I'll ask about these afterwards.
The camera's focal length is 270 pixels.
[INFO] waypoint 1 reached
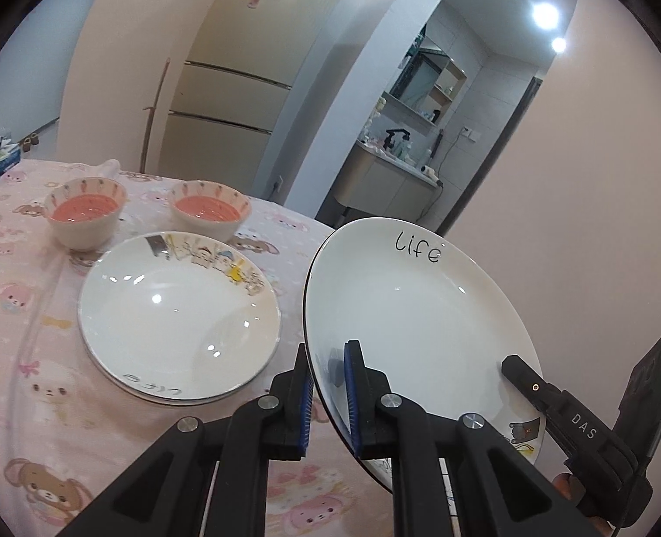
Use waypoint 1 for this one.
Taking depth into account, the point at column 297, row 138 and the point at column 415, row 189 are thirty-five inches apart.
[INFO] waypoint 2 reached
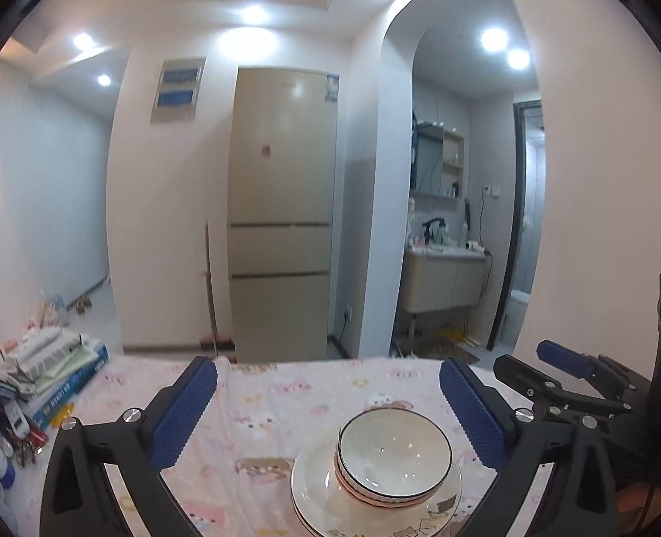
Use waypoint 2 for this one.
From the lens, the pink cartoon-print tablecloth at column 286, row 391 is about eighteen inches away.
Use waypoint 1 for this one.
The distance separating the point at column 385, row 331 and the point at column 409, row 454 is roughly four inches.
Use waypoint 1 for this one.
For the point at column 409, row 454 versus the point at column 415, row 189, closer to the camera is the point at column 409, row 454.
